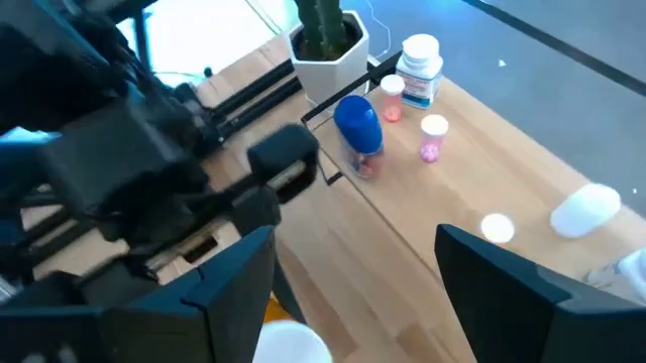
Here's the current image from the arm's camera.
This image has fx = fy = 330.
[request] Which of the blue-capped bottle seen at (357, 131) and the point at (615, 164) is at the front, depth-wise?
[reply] Should be the blue-capped bottle seen at (357, 131).
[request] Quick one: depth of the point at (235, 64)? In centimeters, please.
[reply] 74.9 cm.
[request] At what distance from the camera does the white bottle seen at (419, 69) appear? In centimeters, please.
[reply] I'd say 37.5 cm.
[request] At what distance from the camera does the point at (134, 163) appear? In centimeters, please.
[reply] About 12.4 cm from the camera.
